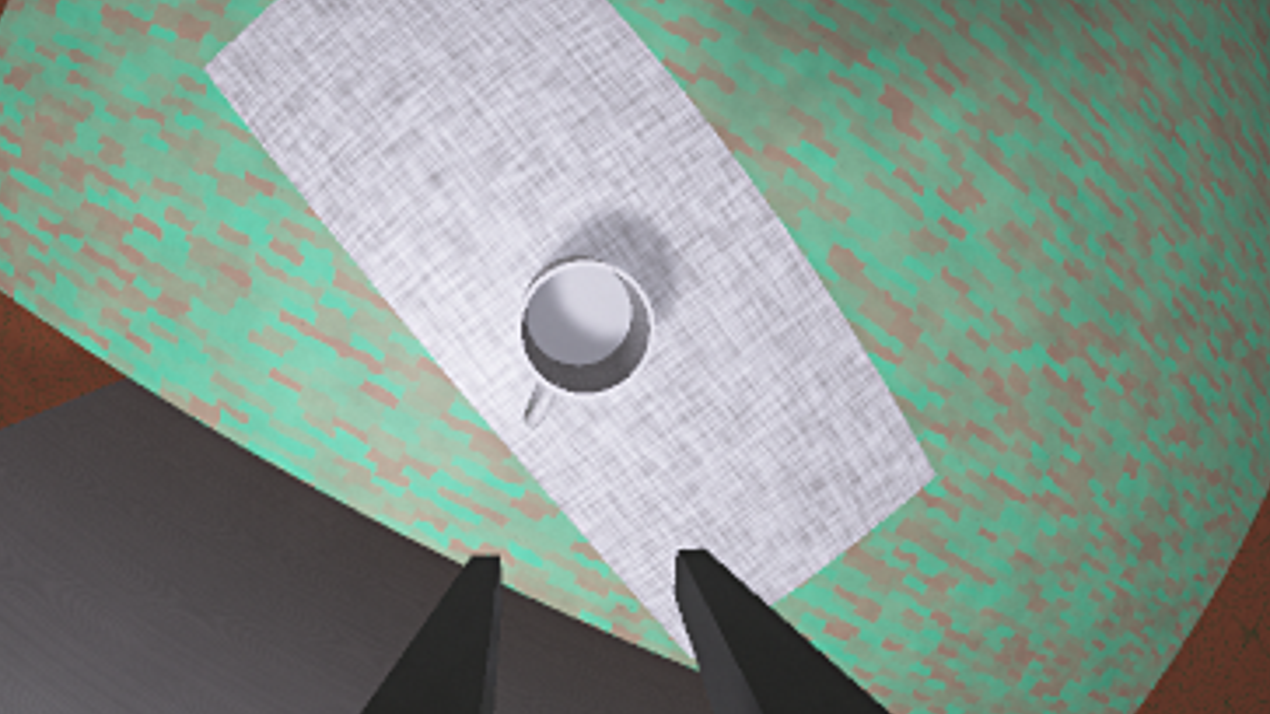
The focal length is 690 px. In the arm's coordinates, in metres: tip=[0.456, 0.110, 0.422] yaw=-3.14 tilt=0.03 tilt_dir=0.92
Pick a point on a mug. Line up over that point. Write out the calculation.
Mug: at (582, 330)
Where the gripper would land: (558, 328)
Gap right in the picture ≈ 0.017 m
Gap up in the picture ≈ -0.001 m
Picture right, in the arm's axes = (cos(yaw), sin(yaw)) = (cos(-3.14), sin(-3.14)) = (-1.000, -0.002)
Picture up, in the arm's axes = (-sin(yaw), cos(yaw)) = (0.002, -1.000)
Move = gap right * picture right + gap up * picture up = 0.017 * (-1.000, -0.002) + (-0.001) * (0.002, -1.000) = (-0.017, 0.001) m
New position = tip + move = (0.456, 0.110) + (-0.017, 0.001) = (0.439, 0.111) m
Distance to move = sqrt((-0.017)^2 + 0.001^2) = 0.017 m
Lined up already (within 0.02 m)? 0.017 < 0.02, so yes
